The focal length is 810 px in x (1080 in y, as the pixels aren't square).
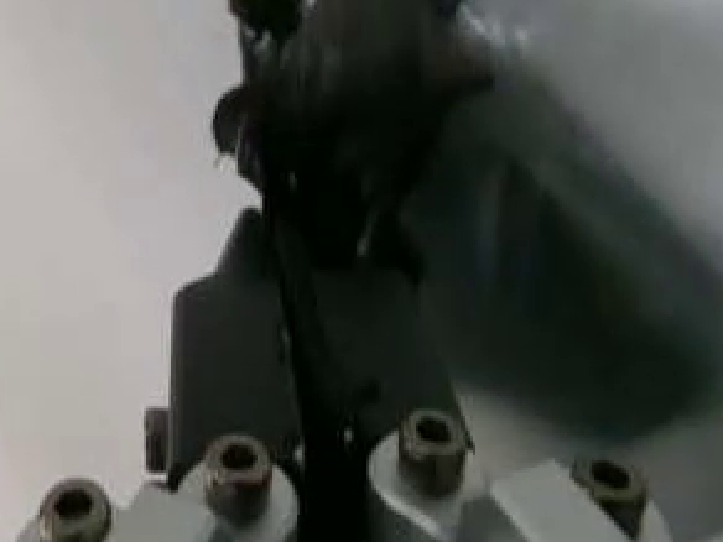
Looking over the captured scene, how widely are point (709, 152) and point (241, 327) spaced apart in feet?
0.285

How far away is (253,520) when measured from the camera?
0.091 m

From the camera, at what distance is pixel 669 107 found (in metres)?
0.156

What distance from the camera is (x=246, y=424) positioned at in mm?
104

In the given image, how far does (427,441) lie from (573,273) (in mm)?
91

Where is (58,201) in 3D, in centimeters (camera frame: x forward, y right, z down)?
(30.0, -11.9, -2.0)

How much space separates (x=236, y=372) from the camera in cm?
11.2

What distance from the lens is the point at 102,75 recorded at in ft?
0.844

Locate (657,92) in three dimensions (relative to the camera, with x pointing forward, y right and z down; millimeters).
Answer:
(156, 51, -24)

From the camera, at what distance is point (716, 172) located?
6.08 inches

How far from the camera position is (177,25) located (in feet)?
0.751

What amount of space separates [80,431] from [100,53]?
16.3 cm

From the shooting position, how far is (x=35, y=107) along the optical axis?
0.930 feet

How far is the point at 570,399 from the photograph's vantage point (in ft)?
0.641

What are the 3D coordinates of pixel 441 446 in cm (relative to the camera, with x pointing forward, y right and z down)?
(9.8, 0.9, 1.5)
